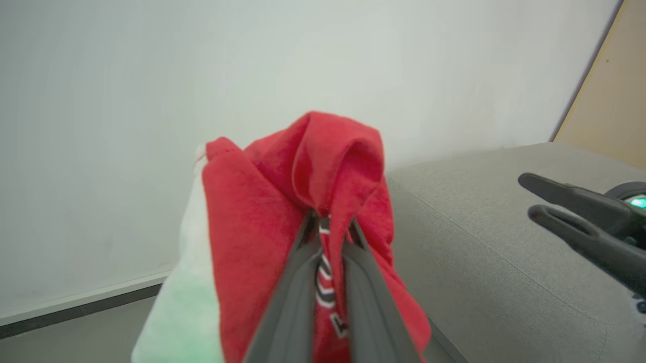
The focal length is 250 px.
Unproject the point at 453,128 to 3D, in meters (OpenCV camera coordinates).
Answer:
(0.484, -0.239, 0.909)

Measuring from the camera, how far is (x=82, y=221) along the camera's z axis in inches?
18.98

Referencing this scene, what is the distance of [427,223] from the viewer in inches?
21.31

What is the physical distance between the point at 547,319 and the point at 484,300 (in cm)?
9.0

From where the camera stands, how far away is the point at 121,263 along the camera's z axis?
1.857 feet

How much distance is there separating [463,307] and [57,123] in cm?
80.5

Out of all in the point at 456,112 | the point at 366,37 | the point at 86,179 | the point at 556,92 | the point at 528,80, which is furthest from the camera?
the point at 556,92

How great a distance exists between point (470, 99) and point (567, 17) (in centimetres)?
57.2

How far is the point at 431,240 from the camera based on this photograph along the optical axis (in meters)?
0.527

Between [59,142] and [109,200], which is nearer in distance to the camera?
[59,142]

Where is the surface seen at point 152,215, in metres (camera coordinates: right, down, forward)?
(-0.386, 0.051, 0.547)

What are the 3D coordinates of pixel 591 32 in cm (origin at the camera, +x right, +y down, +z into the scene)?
(125.2, -74.8, 105.5)

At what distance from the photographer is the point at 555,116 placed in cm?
128.8

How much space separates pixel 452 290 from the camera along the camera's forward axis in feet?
1.606

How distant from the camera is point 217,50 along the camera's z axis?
0.455 meters

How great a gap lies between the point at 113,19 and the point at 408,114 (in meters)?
0.716

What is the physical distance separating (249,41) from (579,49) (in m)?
1.509

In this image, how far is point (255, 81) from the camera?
514mm

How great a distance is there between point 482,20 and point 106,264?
1.208m

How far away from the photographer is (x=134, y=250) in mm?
565

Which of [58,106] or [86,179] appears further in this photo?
[86,179]

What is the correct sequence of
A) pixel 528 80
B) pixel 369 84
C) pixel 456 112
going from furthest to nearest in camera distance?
pixel 528 80 > pixel 456 112 > pixel 369 84

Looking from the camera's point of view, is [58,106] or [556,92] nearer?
[58,106]
